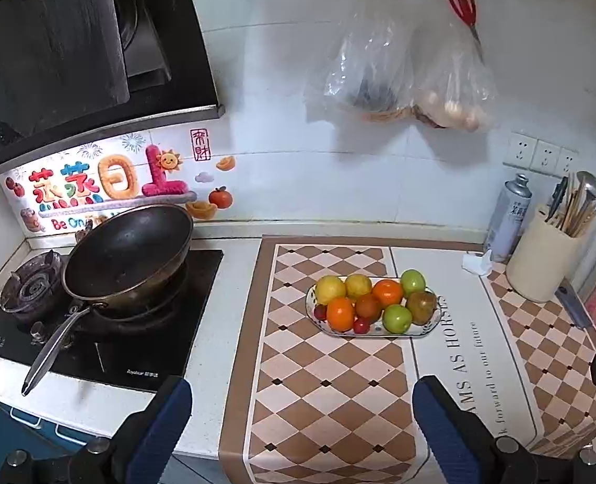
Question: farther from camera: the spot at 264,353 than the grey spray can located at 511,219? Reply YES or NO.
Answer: NO

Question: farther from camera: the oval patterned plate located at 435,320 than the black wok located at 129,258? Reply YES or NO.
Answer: NO

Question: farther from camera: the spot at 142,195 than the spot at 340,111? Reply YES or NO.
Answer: YES

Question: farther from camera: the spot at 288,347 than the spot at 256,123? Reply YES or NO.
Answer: NO

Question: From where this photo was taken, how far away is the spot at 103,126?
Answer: 57.8 cm

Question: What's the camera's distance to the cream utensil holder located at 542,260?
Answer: 58.2 cm

